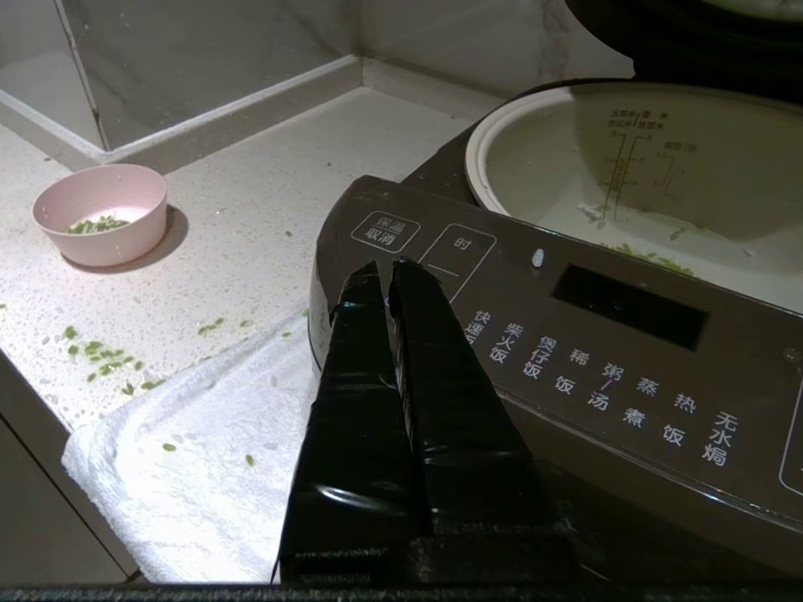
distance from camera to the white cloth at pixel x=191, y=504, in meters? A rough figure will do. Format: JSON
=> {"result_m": 0.32}
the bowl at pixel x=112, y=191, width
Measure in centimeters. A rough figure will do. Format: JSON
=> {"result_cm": 12}
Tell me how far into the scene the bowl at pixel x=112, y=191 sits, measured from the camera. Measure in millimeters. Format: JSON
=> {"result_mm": 546}
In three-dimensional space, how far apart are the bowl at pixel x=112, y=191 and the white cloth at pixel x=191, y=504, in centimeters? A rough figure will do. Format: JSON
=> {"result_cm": 36}
